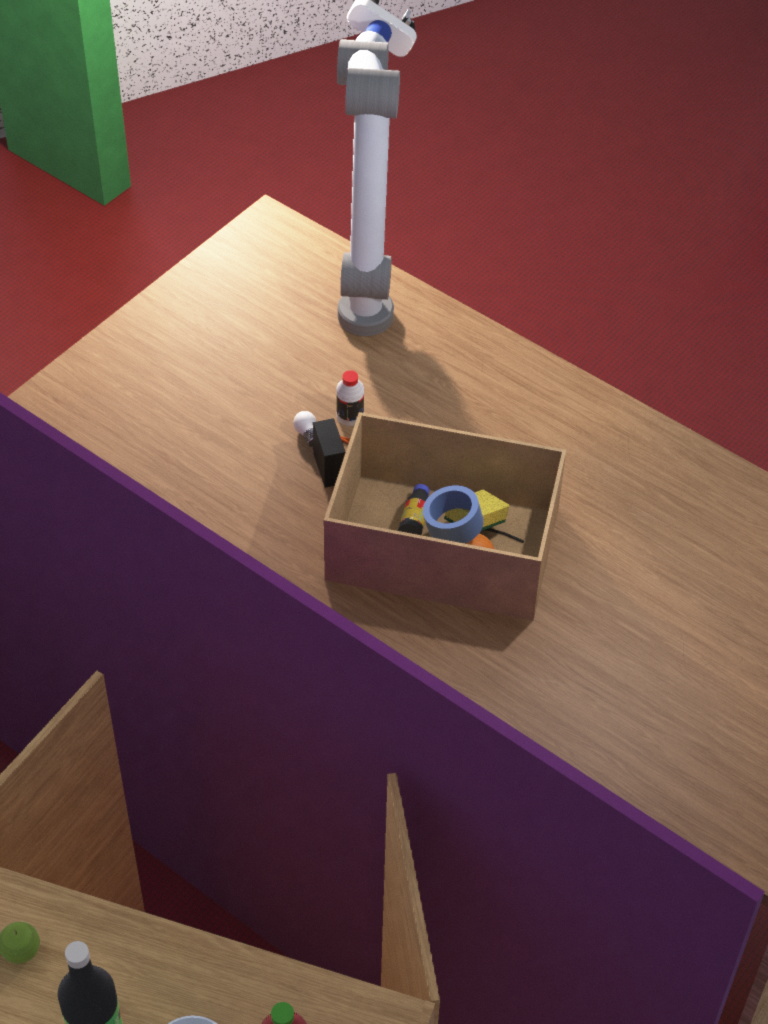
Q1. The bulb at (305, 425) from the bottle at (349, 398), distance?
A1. 0.3 feet

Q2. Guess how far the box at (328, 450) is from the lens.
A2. 11.3 feet

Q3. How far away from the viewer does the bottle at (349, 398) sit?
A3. 11.6 feet

